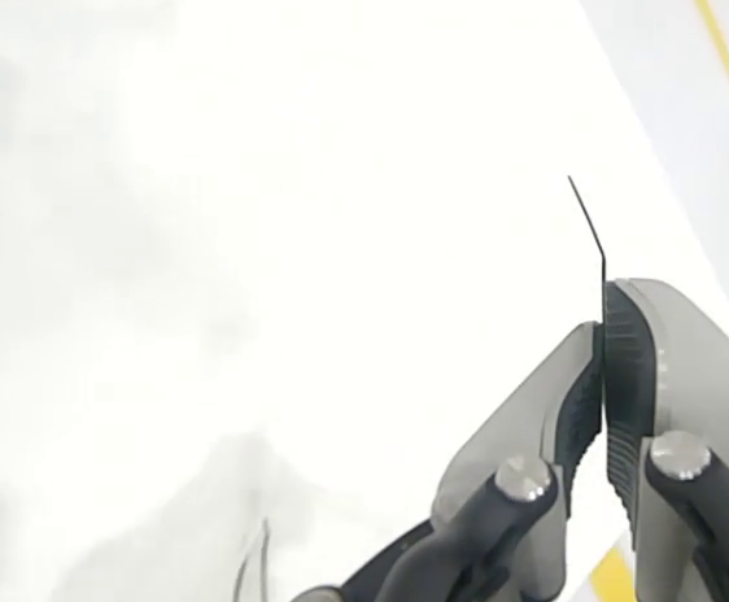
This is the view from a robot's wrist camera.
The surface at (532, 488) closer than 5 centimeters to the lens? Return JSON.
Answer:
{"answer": false}
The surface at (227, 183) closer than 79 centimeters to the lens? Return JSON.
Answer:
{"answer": true}
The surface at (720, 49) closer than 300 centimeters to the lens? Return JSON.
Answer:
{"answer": true}
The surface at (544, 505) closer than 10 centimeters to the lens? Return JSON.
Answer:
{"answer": true}
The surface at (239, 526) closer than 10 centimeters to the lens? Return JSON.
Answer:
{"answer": false}
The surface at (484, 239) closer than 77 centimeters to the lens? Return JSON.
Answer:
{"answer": true}
